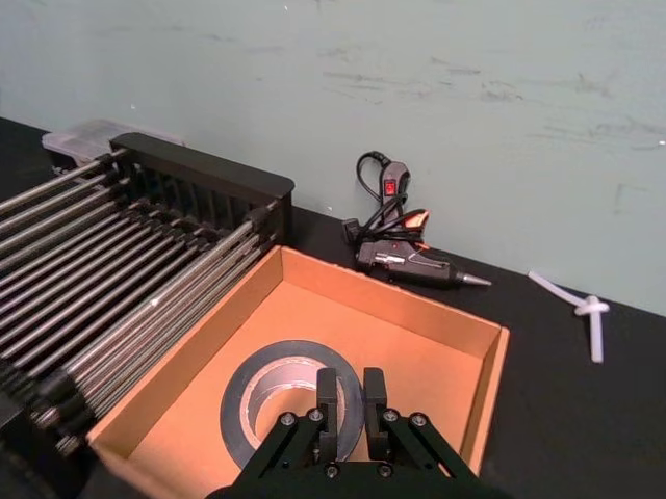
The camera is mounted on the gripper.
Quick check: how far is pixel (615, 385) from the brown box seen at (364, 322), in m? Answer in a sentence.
Measured in 3D, the distance from pixel (615, 385) to the brown box seen at (364, 322) is 0.20 m.
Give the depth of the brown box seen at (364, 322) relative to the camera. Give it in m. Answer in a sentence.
The brown box seen at (364, 322) appears at a camera distance of 0.35 m.
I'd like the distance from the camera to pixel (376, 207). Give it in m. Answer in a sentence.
From where the picture was taken, pixel (376, 207) is about 0.44 m away.
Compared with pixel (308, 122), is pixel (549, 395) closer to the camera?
Yep
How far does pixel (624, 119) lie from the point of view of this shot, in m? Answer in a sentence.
The estimated depth of pixel (624, 119) from the camera is 0.29 m.
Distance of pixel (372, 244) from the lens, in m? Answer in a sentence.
Relative to the camera, pixel (372, 244) sits at a depth of 0.38 m.
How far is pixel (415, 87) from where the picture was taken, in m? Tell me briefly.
The depth at pixel (415, 87) is 0.35 m.
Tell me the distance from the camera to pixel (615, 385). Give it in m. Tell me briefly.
Pixel (615, 385) lies at roughly 0.31 m from the camera.
